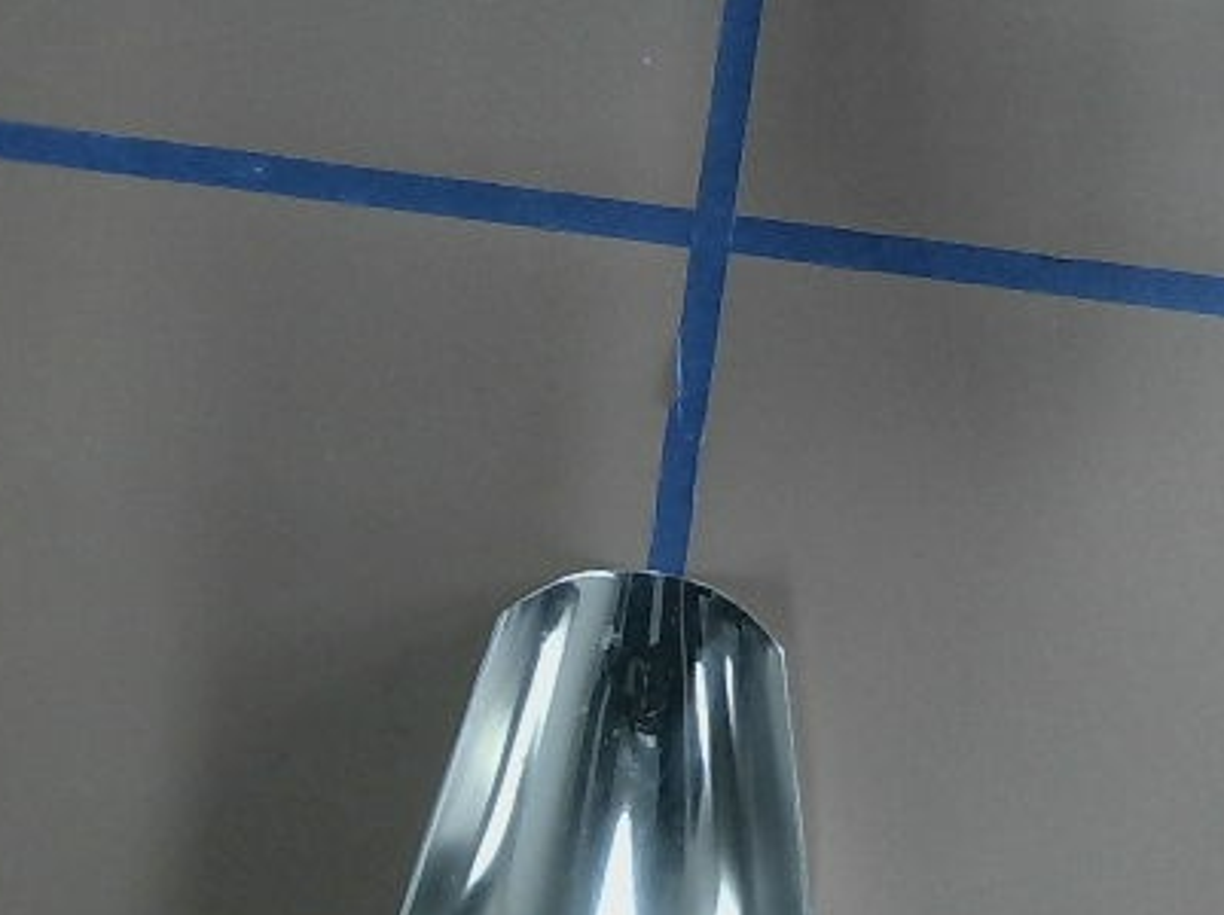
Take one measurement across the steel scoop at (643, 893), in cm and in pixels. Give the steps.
Real span ≈ 9.5 cm
Edge pixels: (407, 893), (804, 893)
Span in the image = 804 - 407 = 397 px
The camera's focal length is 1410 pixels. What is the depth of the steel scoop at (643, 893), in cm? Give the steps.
Depth = focal length × real span / span in the image = 1410 × 9.5 / 397 = 33.7 cm
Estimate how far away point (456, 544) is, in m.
0.362
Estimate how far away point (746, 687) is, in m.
0.352
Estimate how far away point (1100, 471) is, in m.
0.362
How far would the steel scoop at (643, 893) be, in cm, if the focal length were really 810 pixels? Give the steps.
Depth = focal length × real span / span in the image = 810 × 9.5 / 397 = 19.4 cm
